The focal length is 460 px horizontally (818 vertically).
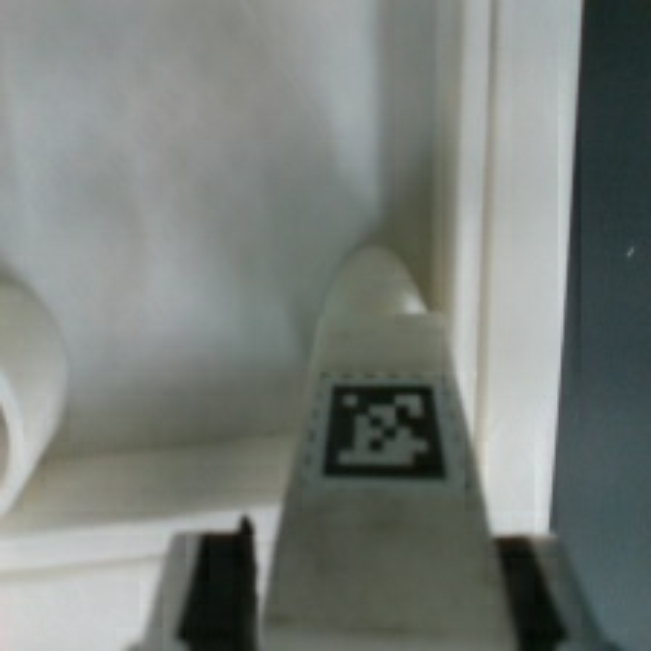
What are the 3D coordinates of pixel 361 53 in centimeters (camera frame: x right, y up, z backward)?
(0.9, 4.4, -13.5)

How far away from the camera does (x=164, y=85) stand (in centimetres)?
13.4

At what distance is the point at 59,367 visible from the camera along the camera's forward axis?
5.69 inches

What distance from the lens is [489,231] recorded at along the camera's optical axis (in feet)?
0.394

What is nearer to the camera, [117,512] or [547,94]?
[547,94]

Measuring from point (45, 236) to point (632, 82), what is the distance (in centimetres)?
18.3

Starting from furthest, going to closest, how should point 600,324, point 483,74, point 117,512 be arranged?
point 600,324, point 117,512, point 483,74

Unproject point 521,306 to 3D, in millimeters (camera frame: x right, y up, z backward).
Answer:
(52, 2, -124)

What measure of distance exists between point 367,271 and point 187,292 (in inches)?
2.26

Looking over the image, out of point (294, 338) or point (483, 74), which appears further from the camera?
point (294, 338)

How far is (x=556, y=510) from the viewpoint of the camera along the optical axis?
170mm

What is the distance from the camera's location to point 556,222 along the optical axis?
120 millimetres

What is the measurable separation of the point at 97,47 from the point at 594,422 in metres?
0.176

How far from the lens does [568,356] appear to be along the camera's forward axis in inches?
6.26

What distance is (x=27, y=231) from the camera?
140 mm

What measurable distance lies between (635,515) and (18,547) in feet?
0.683

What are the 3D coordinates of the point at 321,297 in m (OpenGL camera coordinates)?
(-0.003, 0.004, -0.149)

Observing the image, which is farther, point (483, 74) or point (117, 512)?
point (117, 512)

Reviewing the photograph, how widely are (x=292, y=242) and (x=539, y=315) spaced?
7.3 cm

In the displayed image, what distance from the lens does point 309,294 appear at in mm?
149

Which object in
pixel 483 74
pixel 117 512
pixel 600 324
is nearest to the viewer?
pixel 483 74

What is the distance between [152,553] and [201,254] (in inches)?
2.05

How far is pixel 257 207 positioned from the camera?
5.61 inches
